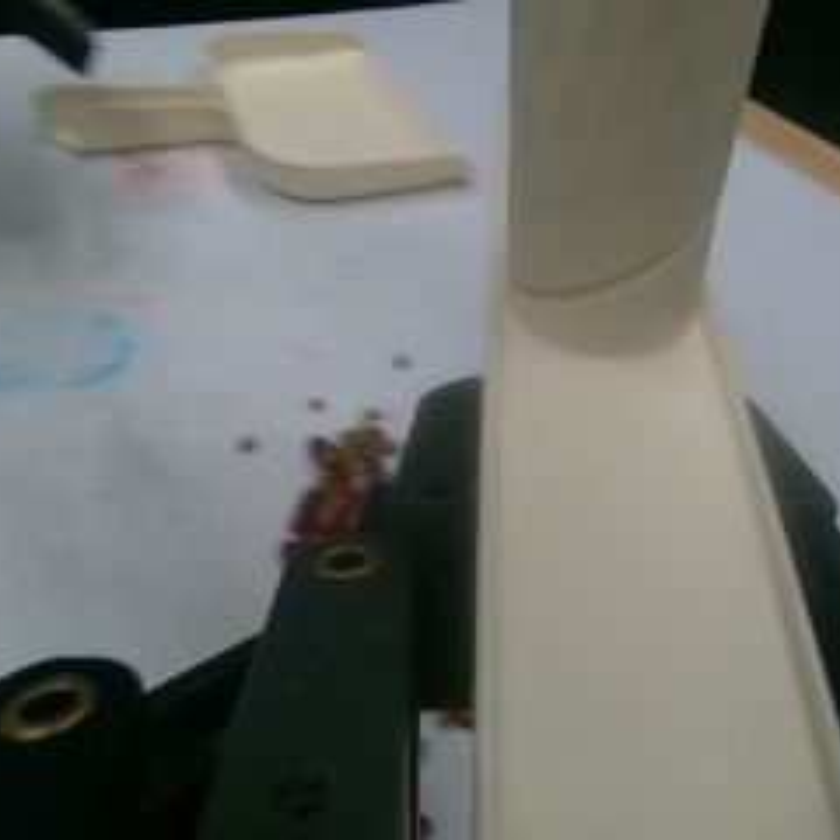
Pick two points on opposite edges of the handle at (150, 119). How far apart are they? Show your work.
True size: about 8.5 cm
Endpoints: (43, 119), (232, 119)
Size in the image = 232 - 43 = 189 px
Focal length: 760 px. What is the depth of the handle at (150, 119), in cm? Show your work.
Depth = focal length * true size / size in the image = 760 * 8.5 / 189 = 34.2 cm
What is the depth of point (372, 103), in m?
0.43
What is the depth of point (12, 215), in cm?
31.7
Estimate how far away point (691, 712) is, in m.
0.07
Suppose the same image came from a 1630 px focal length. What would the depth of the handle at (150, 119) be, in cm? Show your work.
Depth = focal length * true size / size in the image = 1630 * 8.5 / 189 = 73.3 cm
